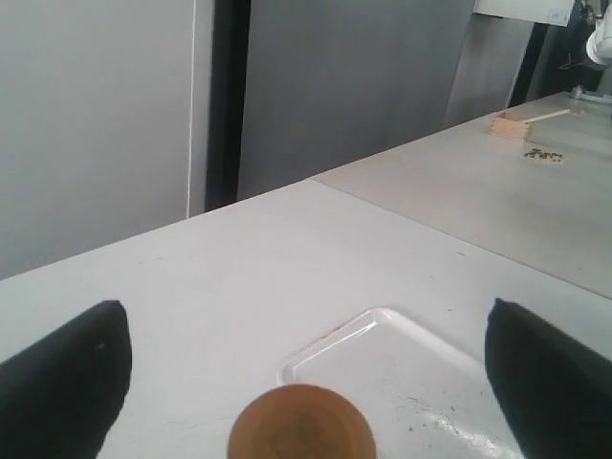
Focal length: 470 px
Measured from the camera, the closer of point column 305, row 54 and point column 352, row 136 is point column 305, row 54.
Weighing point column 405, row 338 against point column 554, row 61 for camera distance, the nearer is point column 405, row 338.
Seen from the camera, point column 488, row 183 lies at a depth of 107 cm.
